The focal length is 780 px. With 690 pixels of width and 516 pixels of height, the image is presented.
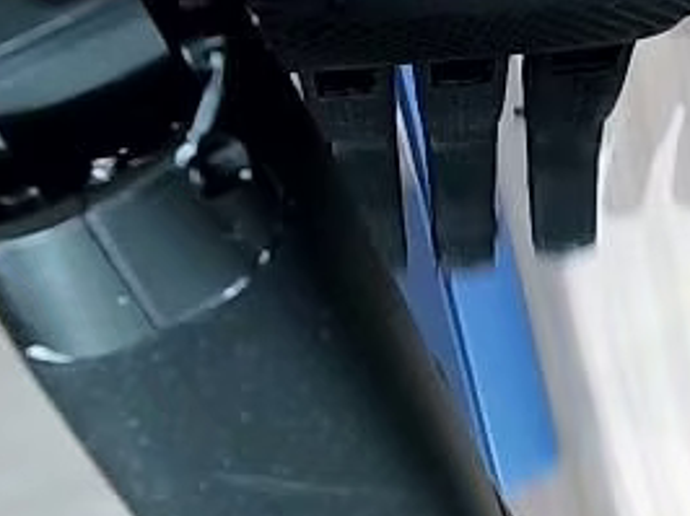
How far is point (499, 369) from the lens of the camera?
28.5 cm

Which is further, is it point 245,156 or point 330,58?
point 330,58

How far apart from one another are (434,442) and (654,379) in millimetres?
210

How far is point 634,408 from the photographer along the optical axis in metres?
0.261

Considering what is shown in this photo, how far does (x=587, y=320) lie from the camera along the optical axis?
26.8cm

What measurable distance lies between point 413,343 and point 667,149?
18.7 centimetres

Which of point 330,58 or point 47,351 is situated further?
point 330,58

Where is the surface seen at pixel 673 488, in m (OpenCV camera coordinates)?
(0.109, 0.076, 0.257)

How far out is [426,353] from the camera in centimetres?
6.8

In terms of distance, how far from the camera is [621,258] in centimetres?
24.9

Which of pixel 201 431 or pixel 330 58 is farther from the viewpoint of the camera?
pixel 330 58

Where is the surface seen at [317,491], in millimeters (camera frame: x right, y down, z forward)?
(-2, 18, 61)

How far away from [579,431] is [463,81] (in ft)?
0.603

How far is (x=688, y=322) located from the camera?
0.236 m

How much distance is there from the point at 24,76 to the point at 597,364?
0.244 meters

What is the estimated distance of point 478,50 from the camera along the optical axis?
0.266ft

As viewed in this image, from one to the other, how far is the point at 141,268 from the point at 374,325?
18 millimetres

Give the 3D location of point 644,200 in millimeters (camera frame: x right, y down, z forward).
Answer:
(91, -18, 238)

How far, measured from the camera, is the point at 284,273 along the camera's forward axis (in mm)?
55

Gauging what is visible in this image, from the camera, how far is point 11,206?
0.183 ft
